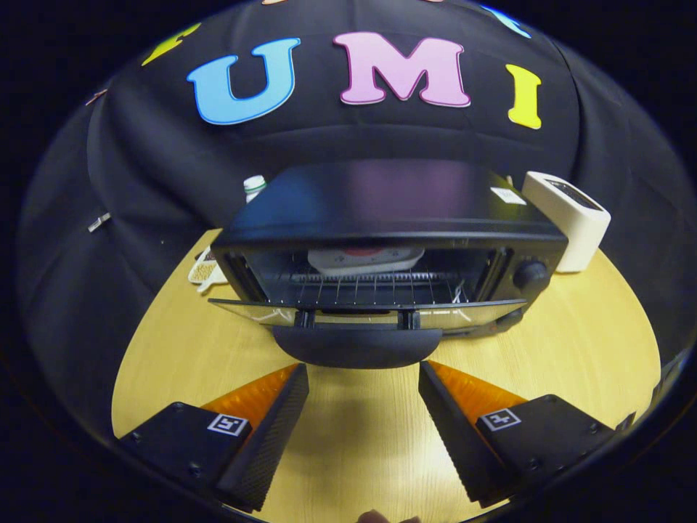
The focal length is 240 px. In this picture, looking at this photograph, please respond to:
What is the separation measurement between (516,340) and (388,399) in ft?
0.654

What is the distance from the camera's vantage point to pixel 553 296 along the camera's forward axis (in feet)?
0.943

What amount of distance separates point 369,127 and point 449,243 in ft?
1.895

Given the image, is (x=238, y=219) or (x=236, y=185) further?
(x=236, y=185)

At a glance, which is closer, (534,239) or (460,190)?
(534,239)

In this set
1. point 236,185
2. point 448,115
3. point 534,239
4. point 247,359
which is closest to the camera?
point 534,239

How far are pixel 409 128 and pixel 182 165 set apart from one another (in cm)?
72.7

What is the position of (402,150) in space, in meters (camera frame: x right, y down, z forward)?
(0.151, -0.371, 0.610)

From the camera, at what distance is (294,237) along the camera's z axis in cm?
18.3

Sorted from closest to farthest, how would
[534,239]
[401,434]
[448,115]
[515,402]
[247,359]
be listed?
[515,402]
[534,239]
[401,434]
[247,359]
[448,115]

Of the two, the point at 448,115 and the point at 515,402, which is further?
the point at 448,115

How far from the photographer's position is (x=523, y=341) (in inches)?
9.75

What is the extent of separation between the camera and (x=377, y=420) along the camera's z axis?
0.205 m

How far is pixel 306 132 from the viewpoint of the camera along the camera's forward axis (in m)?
0.582

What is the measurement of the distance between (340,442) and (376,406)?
0.066 metres

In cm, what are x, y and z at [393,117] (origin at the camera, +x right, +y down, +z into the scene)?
(11.7, -46.4, 54.0)

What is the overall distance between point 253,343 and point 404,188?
30.2 cm

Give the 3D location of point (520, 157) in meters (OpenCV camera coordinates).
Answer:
(0.570, -0.415, 0.575)

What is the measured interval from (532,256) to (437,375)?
0.144 m

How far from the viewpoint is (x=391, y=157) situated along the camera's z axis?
62.5 cm

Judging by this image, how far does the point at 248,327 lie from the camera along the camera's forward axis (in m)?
0.325

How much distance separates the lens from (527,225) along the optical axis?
165 millimetres

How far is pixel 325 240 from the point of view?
0.179m
